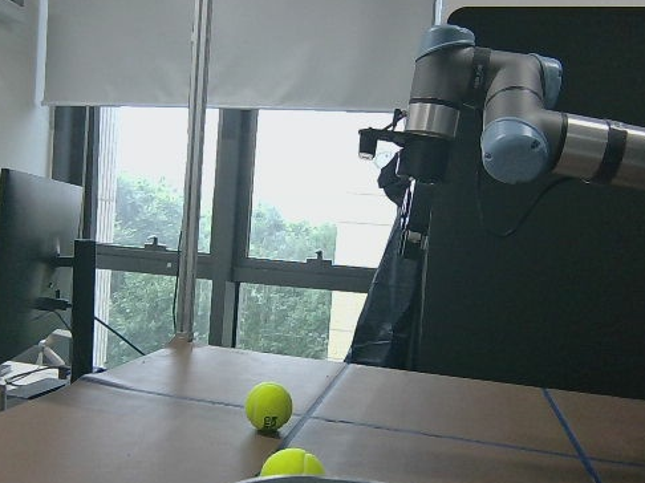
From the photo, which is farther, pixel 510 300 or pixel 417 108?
pixel 510 300

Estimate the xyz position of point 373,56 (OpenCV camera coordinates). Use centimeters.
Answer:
(20.4, -74.1, 249.0)

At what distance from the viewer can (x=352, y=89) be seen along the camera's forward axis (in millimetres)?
2507

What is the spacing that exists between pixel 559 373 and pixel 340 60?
144.1 cm

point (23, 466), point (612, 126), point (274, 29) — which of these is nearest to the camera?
point (23, 466)

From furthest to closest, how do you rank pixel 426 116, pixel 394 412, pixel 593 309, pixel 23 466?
pixel 593 309 > pixel 394 412 > pixel 426 116 > pixel 23 466

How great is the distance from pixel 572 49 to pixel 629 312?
930 mm

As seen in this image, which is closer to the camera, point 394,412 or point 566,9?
point 394,412

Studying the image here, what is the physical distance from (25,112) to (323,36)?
1351 mm

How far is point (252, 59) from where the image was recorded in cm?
256.2

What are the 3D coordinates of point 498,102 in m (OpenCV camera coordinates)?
(0.217, -0.172, 0.774)

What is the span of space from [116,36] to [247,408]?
2304 mm

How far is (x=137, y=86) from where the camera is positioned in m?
2.692

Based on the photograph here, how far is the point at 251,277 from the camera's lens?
285.8 cm

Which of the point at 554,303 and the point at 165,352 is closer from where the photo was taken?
the point at 165,352

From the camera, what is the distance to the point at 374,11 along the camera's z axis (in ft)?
8.152

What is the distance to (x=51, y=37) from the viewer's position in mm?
2746

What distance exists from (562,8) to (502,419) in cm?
173.3

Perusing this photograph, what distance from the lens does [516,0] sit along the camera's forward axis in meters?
2.363

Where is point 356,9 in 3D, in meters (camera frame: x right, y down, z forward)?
(0.135, -0.928, 2.495)

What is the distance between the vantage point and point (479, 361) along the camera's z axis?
2112 mm

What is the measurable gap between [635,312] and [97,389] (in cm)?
173.1

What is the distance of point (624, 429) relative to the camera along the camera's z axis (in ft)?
3.301
